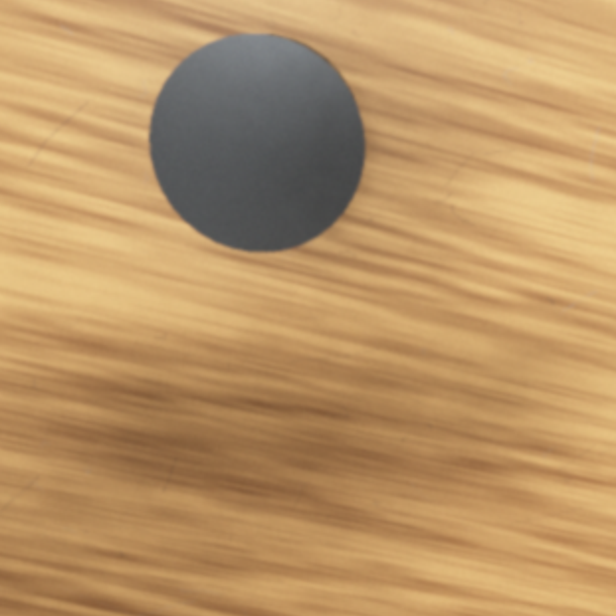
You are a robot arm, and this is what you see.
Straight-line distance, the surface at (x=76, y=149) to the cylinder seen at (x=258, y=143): 6 centimetres.
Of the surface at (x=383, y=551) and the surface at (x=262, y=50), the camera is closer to the surface at (x=262, y=50).
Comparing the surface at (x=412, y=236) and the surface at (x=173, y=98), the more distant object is the surface at (x=412, y=236).
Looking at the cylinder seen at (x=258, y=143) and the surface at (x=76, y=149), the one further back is the surface at (x=76, y=149).
